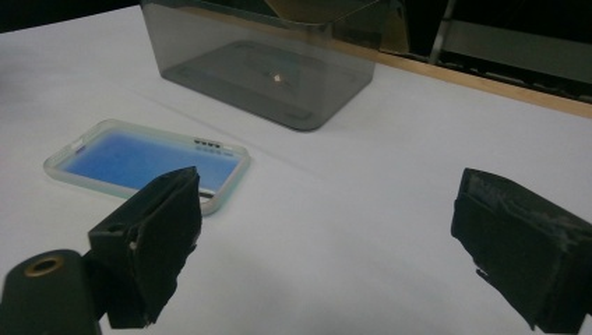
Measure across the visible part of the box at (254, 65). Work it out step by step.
Real span ≈ 24.9 cm
Edge pixels: (158, 65), (373, 65)
Span in the image = 373 - 158 = 215 px
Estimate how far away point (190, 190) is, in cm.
8.1
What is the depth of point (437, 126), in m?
0.31
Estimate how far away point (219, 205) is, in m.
0.22
